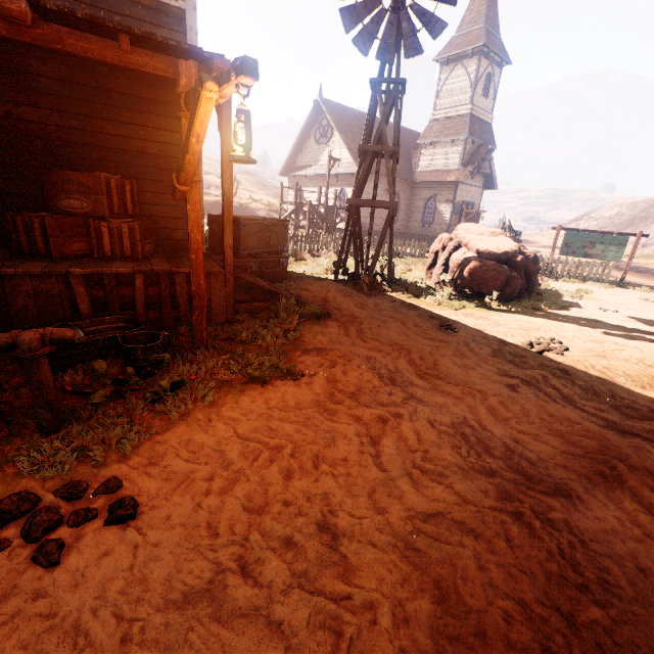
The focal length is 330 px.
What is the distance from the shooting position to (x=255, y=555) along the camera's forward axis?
2006 mm

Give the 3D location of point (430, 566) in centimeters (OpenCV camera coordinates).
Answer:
(65, 150, 205)

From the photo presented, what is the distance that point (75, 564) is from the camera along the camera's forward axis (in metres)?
1.85

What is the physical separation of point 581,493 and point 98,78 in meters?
8.29

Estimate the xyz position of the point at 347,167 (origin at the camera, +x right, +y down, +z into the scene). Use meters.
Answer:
(1.57, -11.96, 24.45)

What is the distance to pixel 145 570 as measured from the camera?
1882mm

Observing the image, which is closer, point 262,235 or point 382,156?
point 262,235

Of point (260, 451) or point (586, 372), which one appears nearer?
point (260, 451)

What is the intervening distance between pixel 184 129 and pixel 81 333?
2.67 m

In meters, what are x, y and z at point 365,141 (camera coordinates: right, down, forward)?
(1.04, -5.05, 8.90)

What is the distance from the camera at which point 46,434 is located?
9.20 feet

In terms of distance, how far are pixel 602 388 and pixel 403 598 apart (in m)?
4.49

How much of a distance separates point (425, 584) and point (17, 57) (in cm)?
800

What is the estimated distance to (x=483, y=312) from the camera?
323 inches

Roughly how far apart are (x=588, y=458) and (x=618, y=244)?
1617cm

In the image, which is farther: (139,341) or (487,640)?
(139,341)

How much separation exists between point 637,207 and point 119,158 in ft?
245

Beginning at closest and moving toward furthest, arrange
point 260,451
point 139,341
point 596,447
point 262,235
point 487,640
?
point 487,640 → point 260,451 → point 596,447 → point 139,341 → point 262,235

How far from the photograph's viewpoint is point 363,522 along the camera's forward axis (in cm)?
226

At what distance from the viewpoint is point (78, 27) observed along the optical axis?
414 centimetres

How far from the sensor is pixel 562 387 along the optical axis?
14.9 ft

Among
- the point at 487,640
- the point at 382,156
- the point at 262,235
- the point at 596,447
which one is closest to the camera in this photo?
the point at 487,640

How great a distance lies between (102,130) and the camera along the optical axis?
5.48 metres
